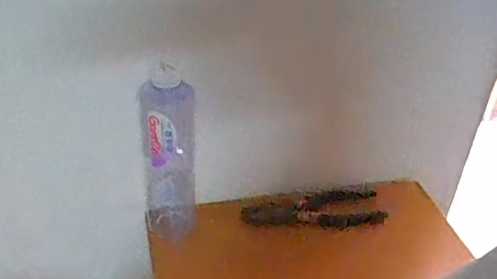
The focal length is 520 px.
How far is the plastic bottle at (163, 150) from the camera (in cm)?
63.6
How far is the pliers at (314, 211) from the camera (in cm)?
71.6
